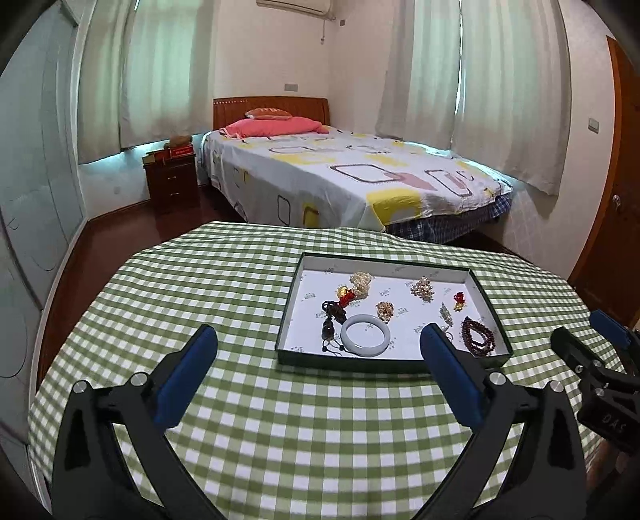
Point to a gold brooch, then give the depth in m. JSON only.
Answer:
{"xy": [425, 288], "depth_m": 0.395}

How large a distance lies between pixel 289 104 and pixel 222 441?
2.855 meters

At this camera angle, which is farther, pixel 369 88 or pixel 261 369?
pixel 369 88

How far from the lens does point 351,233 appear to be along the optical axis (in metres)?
0.591

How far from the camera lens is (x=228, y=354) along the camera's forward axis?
28.8 centimetres

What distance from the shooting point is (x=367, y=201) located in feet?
1.960

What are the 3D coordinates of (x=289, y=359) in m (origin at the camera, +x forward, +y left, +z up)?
(0.274, 0.035, -0.121)

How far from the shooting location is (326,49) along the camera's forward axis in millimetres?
2174

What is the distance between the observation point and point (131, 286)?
37.2 cm

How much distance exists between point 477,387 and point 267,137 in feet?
6.601

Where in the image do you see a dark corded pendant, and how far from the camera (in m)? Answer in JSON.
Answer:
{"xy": [334, 315], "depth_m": 0.352}

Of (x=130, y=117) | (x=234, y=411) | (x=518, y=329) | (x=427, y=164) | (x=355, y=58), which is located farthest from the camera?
(x=355, y=58)

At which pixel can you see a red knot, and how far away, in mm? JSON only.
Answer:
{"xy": [346, 299], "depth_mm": 376}

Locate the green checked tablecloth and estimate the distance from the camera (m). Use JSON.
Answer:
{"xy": [249, 280], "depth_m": 0.419}

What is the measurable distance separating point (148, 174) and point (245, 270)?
5.956ft

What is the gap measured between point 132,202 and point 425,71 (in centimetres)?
287.0

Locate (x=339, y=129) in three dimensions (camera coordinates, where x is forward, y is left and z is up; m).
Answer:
(2.579, -0.239, 1.500)

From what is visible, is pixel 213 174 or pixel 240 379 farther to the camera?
pixel 213 174

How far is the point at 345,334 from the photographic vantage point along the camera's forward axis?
1.034ft

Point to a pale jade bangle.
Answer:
(365, 335)

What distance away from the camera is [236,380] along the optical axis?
0.259m

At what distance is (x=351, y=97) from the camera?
2268mm
